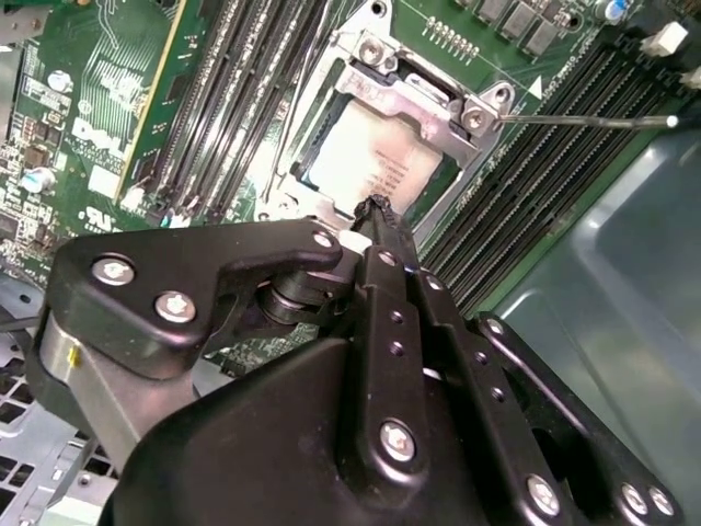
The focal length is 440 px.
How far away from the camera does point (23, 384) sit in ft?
0.791

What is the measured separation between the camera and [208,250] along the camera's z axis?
0.091m

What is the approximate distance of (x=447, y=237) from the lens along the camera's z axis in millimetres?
196

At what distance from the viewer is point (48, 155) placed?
182 mm

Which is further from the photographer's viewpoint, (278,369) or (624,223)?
(624,223)

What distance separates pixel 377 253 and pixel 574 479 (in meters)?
0.073

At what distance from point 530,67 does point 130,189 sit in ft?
0.521

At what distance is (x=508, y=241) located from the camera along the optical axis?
0.195 metres

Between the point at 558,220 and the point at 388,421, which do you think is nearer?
the point at 388,421

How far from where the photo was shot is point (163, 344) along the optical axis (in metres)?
0.067

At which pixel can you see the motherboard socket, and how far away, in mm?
(409, 91), 152 mm

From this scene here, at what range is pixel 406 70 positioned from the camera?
16.3cm

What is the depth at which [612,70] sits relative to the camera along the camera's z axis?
0.520 ft

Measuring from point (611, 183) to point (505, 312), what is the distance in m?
0.074

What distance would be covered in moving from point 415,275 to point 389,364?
0.055 meters

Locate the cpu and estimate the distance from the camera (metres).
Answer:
[372,155], 0.171 metres

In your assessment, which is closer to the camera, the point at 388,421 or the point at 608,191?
the point at 388,421

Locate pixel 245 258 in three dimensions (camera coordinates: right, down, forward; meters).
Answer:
(-0.022, 0.000, 0.095)

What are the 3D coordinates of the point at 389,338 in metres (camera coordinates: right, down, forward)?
(0.008, 0.016, 0.088)
